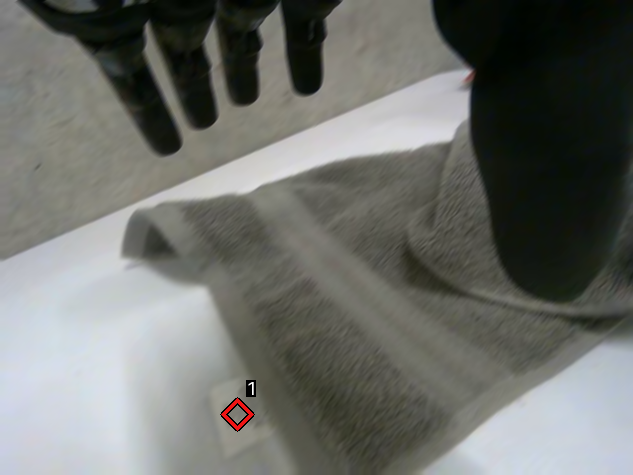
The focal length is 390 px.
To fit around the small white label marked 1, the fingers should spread 3 centimetres.
